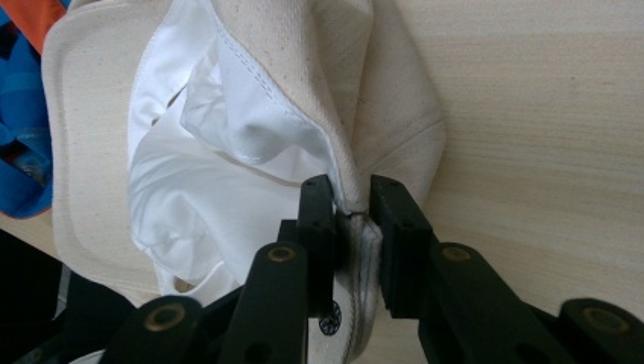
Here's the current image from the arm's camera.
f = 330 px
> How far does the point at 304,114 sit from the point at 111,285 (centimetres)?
The distance is about 23.4 centimetres.
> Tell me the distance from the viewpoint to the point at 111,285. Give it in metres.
Somewhere near 0.242 metres.
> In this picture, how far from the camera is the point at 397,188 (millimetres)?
I'd estimate 92 millimetres.
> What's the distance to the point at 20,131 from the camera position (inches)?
Maybe 10.1 inches.
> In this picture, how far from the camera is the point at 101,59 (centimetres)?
Estimated at 20.0 centimetres.
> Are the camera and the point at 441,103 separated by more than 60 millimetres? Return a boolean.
True
